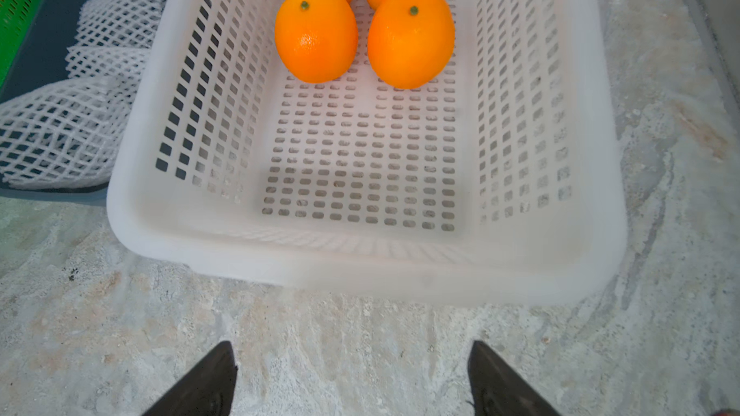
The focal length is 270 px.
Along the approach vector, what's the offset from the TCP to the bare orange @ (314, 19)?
roughly 20.4 cm
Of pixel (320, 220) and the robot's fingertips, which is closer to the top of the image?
pixel (320, 220)
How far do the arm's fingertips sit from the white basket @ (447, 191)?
roughly 18.0 cm
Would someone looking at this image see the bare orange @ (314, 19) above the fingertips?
yes
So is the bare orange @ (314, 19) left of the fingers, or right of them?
left
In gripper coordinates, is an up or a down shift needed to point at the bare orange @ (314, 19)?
up
